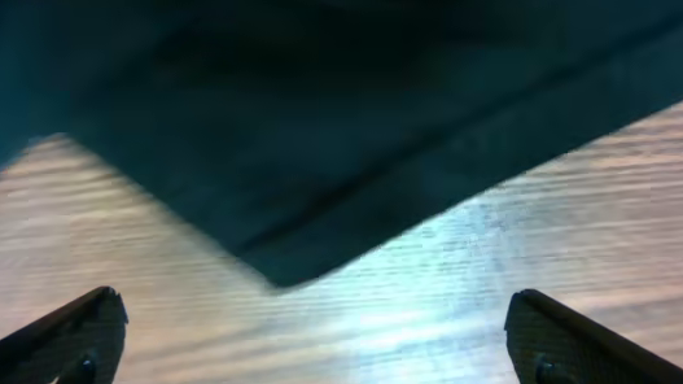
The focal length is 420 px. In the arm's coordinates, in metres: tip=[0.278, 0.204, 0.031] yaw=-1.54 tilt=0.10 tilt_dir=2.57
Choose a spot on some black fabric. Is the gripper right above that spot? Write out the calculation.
Black fabric: pixel (316, 74)
Where the gripper would land: (323, 204)
Offset right in the picture ≈ -0.002 m
Offset up in the picture ≈ 0.041 m
Picture right, in the arm's axes = (cos(yaw), sin(yaw)) = (cos(-1.54), sin(-1.54)) = (0.031, -1.000)
Picture up, in the arm's axes = (-sin(yaw), cos(yaw)) = (1.000, 0.031)
Move = offset right * picture right + offset up * picture up = -0.002 * (0.031, -1.000) + 0.041 * (1.000, 0.031) = (0.041, 0.003) m
Target = tip + move = (0.278, 0.204) + (0.041, 0.003) = (0.319, 0.207) m
Length of the move = sqrt(0.041^2 + 0.003^2) = 0.041 m
Lined up (within 0.02 m)? 0.041 >= 0.02, so no
